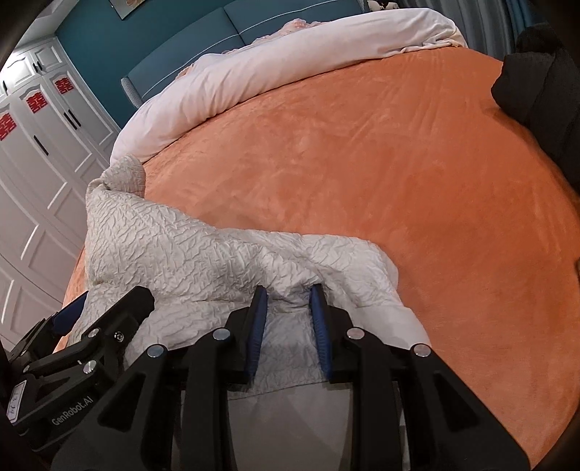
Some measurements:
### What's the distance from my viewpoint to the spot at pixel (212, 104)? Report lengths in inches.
25.7 in

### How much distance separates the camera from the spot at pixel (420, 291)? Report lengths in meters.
0.128 m

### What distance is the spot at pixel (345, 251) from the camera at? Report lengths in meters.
0.142 m

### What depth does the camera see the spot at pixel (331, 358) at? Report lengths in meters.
0.069 m

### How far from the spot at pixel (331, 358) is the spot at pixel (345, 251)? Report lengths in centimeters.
8.2 cm

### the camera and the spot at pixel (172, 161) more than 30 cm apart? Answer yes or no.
yes

